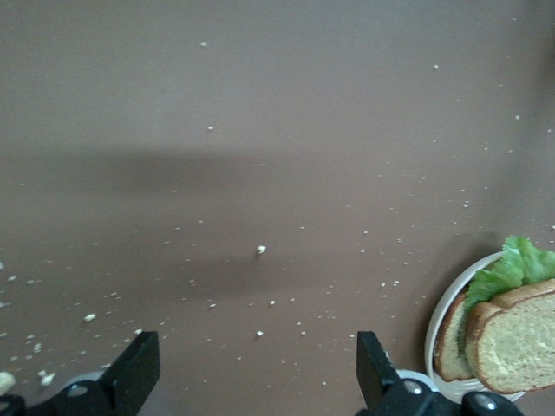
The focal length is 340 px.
Measured in 3D, the distance from point (x=167, y=86) to point (x=307, y=209) is 0.145m.
Measured point to point, point (x=501, y=79) and point (x=278, y=105) are 0.229m apart.
When point (x=167, y=86) and point (x=501, y=79) are compared by camera distance, the farther is point (x=501, y=79).
Checking point (x=132, y=92) against point (x=307, y=209), the farther from the camera turns out to be point (x=307, y=209).
The image puts point (x=278, y=105) at a depth of 0.265m.
